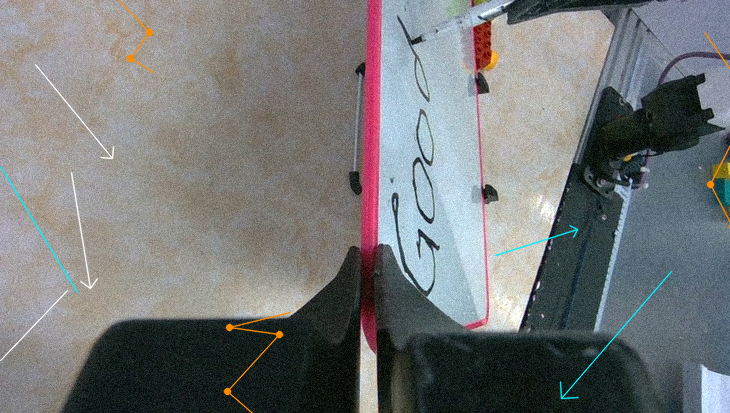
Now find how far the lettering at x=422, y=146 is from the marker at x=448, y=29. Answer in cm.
roughly 7.2 centimeters

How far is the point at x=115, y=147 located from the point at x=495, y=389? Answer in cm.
roughly 37.4 centimeters

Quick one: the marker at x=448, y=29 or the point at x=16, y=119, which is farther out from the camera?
the point at x=16, y=119

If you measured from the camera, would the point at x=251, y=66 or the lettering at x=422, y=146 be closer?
the lettering at x=422, y=146

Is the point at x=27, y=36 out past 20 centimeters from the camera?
yes

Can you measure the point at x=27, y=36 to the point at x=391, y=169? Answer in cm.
roughly 34.6 centimeters

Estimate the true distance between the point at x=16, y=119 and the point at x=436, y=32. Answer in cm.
roughly 33.1 centimeters

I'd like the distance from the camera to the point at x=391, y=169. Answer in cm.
roughly 17.1 centimeters

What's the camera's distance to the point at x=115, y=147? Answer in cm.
roughly 31.8 centimeters

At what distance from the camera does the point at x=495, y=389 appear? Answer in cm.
roughly 3.1 centimeters

